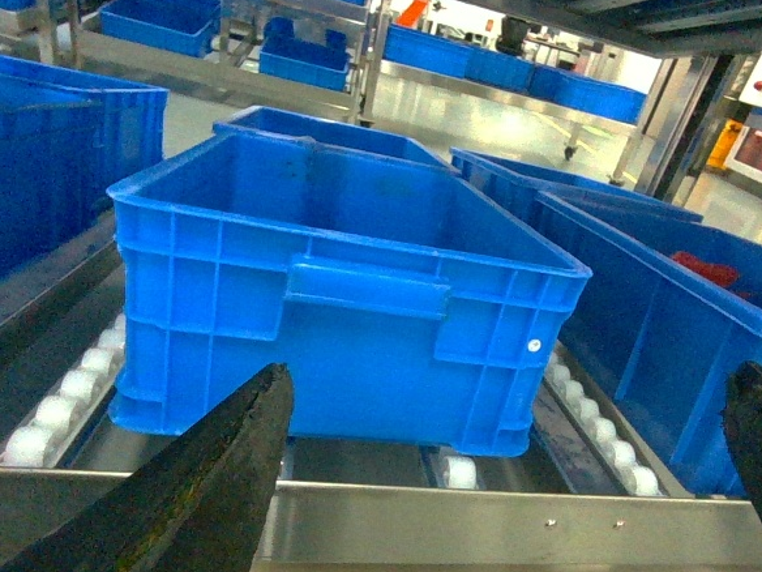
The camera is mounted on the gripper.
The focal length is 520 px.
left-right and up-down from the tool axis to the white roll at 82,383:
left: 28.3 cm, then down: 19.0 cm
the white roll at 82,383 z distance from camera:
40.0 cm
